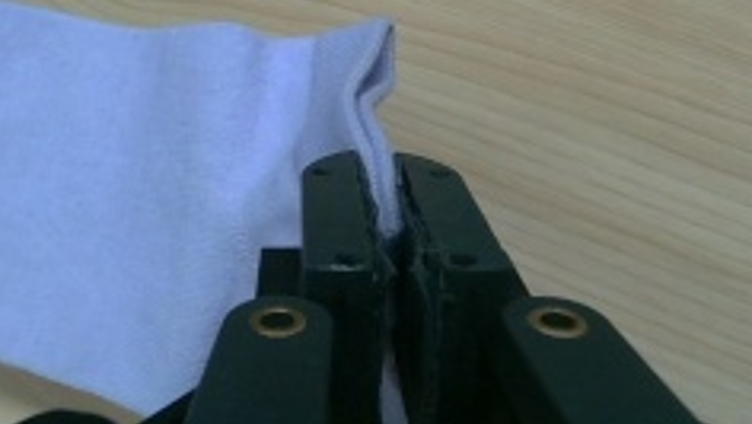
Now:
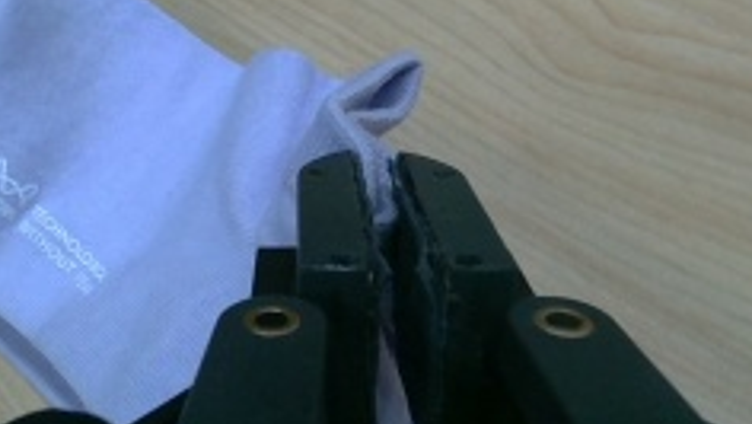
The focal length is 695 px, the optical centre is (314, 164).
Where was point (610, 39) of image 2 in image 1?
out of view
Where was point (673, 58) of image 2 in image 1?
out of view
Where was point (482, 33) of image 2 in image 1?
out of view
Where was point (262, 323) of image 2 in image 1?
on the gripper
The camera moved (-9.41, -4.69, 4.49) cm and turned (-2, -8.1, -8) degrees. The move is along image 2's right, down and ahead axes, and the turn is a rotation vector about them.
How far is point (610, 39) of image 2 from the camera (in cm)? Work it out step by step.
In image 1: out of view, so can't triangulate
Estimated depth ~ 20.5 cm
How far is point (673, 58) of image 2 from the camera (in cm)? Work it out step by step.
In image 1: out of view, so can't triangulate
Estimated depth ~ 19.8 cm
